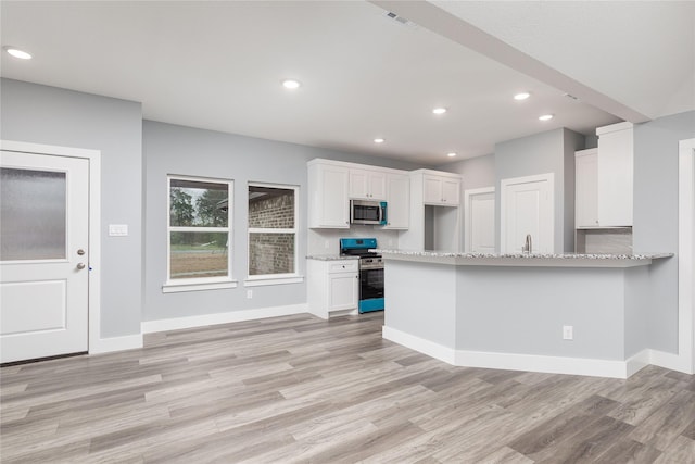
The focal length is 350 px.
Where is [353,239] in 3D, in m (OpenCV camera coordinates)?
(0.10, 0.13, 5.79)

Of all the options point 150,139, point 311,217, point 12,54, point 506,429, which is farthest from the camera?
point 311,217

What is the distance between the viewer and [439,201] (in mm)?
6176

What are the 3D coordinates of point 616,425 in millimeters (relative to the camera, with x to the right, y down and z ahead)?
(1677, 1206, 2197)

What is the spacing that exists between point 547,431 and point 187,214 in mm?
4464

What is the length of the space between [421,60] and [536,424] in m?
2.73

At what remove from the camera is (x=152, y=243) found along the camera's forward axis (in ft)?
14.4

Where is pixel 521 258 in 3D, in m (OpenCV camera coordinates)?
(1.48, 0.22, 2.99)

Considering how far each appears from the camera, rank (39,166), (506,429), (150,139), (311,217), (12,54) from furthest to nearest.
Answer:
(311,217)
(150,139)
(39,166)
(12,54)
(506,429)

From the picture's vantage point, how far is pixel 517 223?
16.4ft

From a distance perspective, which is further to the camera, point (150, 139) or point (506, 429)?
point (150, 139)

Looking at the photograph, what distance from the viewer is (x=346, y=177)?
216 inches

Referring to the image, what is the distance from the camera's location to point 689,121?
10.0 ft

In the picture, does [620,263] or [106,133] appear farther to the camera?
[106,133]

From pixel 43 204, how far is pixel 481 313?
4258 mm

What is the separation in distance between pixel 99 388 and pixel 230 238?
243 cm

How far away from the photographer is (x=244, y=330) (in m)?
4.38

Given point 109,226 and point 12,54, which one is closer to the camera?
point 12,54

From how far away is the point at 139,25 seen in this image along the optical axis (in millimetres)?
2393

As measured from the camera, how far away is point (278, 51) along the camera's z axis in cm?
272

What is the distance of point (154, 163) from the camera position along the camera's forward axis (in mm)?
4371

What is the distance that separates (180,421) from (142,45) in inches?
105

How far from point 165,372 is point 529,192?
4816 mm
